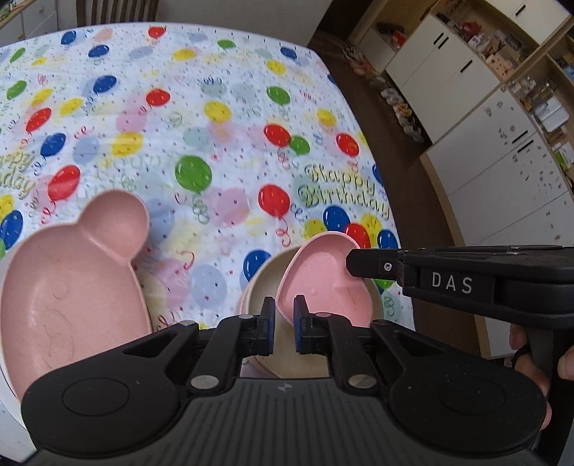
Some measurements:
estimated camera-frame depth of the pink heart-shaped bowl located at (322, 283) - 18.8 centimetres
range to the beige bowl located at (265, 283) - 19.4 centimetres
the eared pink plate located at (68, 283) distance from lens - 18.4 centimetres
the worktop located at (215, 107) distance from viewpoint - 35.3 centimetres
